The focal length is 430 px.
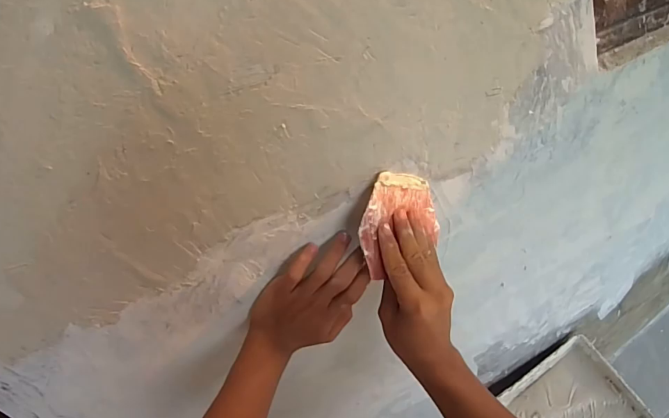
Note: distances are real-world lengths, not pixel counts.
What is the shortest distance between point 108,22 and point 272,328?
12.83 inches

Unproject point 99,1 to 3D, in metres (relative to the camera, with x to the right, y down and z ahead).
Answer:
(-0.160, -0.144, 0.235)

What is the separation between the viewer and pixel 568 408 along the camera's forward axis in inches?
30.53

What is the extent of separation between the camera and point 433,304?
1.210 ft

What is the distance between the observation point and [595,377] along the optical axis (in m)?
0.797

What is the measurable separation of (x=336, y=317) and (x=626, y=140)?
1.606 ft

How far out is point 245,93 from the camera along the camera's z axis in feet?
1.042

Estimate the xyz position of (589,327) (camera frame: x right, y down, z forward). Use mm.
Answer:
(640, 295, 904)

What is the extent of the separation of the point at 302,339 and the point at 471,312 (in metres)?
0.305

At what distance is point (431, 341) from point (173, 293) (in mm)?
258

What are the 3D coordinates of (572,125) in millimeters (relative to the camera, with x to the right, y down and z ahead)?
(292, -103, 459)

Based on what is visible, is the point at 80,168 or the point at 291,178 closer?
the point at 80,168

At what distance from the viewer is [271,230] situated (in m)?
0.405

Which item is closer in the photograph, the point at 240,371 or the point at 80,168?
the point at 80,168

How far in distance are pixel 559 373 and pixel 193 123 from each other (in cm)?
94.6

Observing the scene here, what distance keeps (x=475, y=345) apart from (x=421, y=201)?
1.303ft

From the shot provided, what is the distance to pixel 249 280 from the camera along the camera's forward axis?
1.422 ft

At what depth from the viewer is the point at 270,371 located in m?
0.404

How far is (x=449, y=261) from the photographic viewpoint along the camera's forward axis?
52.6 cm

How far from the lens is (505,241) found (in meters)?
0.543
